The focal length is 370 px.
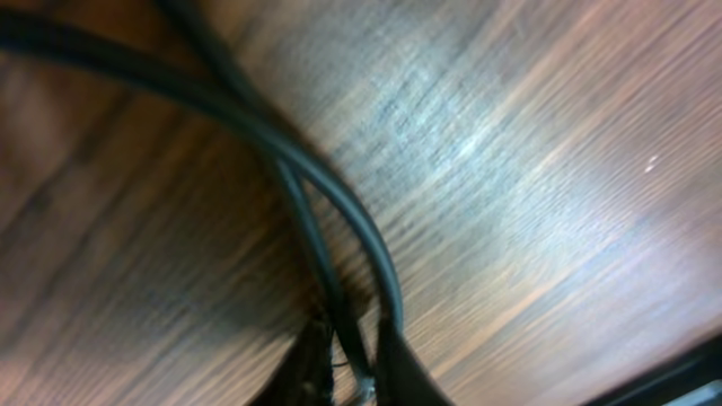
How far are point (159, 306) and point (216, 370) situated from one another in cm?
3.3

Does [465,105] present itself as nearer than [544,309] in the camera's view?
Yes

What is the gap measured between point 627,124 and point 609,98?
0.01 metres

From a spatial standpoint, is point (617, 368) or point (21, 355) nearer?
point (21, 355)

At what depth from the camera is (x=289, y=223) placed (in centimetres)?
7.2

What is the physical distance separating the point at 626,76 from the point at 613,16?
15mm

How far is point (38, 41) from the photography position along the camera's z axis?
0.04 m

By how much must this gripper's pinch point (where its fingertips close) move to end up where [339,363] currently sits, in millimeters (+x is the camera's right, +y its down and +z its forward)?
(-5, 12, 11)

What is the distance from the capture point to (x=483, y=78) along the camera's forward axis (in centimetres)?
6.2

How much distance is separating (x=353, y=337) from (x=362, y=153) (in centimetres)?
5.2

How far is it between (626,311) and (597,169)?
104 millimetres

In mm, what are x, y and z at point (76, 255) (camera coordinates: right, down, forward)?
(-50, 10, 64)

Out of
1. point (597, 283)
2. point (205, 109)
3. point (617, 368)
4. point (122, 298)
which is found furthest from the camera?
point (617, 368)

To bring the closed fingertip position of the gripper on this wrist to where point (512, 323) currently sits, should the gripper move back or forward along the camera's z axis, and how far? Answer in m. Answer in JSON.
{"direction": "forward", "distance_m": 0.035}

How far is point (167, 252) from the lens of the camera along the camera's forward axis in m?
0.07

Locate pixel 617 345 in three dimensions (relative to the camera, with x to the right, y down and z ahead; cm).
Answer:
(13.1, 7.3, 18.2)

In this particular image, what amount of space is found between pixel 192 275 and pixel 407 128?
52 mm

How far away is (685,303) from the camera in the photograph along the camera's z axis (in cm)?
16.8

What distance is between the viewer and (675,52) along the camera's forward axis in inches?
2.76

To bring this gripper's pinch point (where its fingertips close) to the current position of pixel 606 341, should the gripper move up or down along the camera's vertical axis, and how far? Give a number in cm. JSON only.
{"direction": "down", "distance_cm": 3.2}

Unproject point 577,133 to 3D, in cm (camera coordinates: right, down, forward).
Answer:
(4.7, -1.4, 7.7)

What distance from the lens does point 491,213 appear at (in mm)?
87

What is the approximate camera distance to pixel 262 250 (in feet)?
0.25

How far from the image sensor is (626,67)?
69 millimetres

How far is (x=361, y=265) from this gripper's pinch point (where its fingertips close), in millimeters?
22

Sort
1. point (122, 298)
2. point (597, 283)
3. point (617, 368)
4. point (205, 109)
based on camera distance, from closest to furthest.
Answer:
point (205, 109) < point (122, 298) < point (597, 283) < point (617, 368)

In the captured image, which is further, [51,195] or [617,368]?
[617,368]
